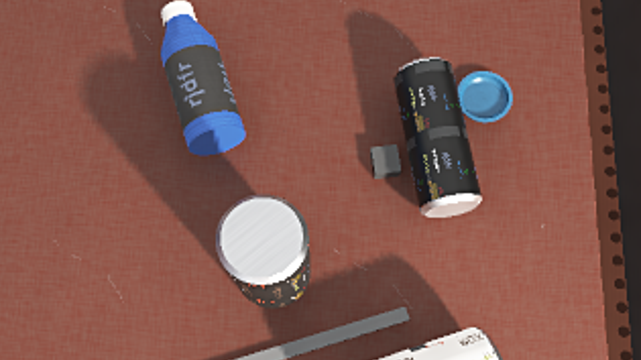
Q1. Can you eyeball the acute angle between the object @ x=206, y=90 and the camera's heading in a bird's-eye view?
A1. 19 degrees

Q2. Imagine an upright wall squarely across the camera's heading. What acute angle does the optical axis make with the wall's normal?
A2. 70 degrees

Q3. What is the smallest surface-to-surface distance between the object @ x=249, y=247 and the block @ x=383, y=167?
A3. 3.6 inches

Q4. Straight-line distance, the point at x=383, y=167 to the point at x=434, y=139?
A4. 2.2 inches

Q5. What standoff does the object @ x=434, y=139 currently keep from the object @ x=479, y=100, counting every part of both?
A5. 0.4 inches

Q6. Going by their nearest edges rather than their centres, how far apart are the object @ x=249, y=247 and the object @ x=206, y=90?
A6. 3.5 inches

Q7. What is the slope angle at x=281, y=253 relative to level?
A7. 0 degrees

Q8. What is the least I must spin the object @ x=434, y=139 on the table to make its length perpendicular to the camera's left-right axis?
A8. 9 degrees

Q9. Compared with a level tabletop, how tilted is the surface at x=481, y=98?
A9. 0 degrees

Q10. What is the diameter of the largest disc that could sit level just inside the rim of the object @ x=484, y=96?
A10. 1.8 inches

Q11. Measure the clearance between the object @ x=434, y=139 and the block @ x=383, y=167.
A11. 0.3 inches

